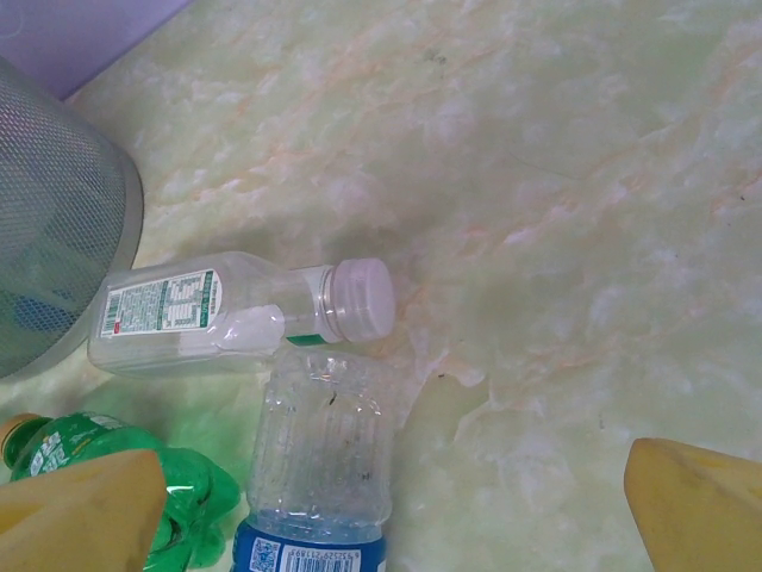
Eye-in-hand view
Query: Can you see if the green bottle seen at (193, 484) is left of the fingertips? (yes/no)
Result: Yes.
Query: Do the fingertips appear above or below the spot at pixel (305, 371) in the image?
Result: Below.
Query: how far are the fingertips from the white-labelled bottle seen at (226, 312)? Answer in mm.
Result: 153
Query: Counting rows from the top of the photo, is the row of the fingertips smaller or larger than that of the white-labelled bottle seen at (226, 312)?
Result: Larger.
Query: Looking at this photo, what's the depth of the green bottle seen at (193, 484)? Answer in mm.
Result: 217
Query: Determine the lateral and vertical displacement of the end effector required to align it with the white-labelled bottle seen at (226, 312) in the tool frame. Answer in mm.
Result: left: 77, down: 32
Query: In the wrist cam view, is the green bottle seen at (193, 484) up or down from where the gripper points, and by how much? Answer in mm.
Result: down: 103
